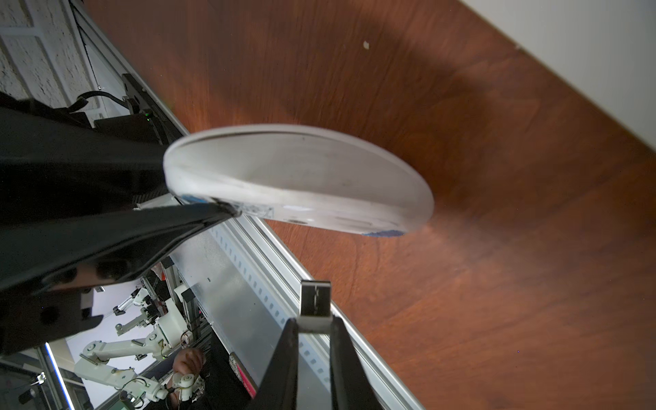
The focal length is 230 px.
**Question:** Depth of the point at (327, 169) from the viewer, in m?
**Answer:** approximately 0.077 m

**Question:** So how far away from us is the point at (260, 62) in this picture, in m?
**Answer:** approximately 0.150 m

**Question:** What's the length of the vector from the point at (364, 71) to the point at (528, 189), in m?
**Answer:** approximately 0.081 m

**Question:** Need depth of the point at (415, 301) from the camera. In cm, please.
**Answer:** approximately 14.2 cm

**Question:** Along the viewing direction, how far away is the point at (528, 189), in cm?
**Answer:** approximately 8.6 cm

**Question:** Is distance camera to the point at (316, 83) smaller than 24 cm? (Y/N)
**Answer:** Y

